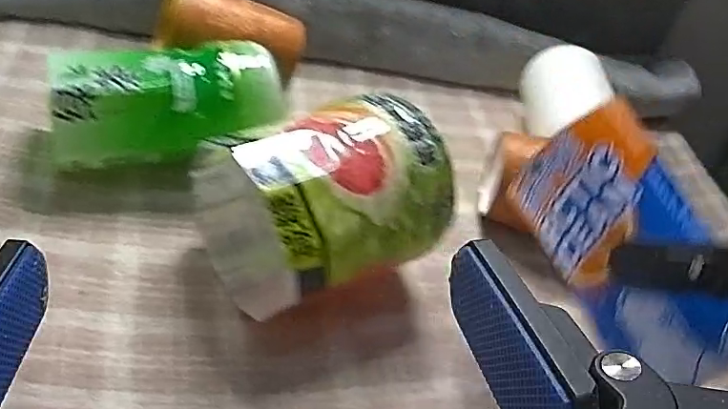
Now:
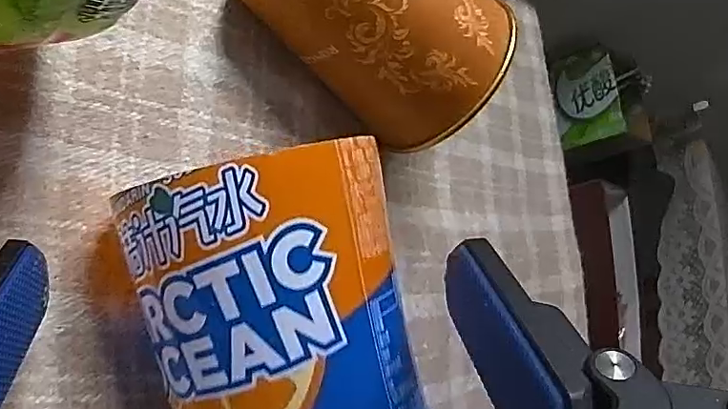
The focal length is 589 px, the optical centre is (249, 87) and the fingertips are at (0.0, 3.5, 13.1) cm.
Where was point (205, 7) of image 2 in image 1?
[470, 229]
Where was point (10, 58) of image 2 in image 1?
[391, 277]
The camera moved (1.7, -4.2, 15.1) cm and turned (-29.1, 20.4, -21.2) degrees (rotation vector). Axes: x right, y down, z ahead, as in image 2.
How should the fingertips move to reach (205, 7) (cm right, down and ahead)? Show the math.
In image 1: (470, 229)
Lens distortion: too large to triangulate
Estimated depth: about 19.8 cm
Right of the camera = (x - centre x) * depth / focal length = (205 - 249) * 19.8 / 589 = -1.5 cm
Down from the camera = (y - centre y) * depth / focal length = (7 - 87) * 19.8 / 589 = -2.7 cm
Offset = (right, down, depth) - fingertips = (-1.5, -2.7, 19.8) - (0.0, 3.5, 13.1) = (-1.5, -6.2, 6.7) cm
Between the fingers? no
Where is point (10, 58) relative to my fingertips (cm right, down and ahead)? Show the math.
In image 1: (391, 277)
Lens distortion: too large to triangulate
Estimated depth: about 14.4 cm
Right of the camera: about -6.2 cm
Down from the camera: about -0.8 cm
Offset = (right, down, depth) - fingertips = (-6.2, -0.8, 14.4) - (0.0, 3.5, 13.1) = (-6.2, -4.3, 1.3) cm
Between the fingers? no
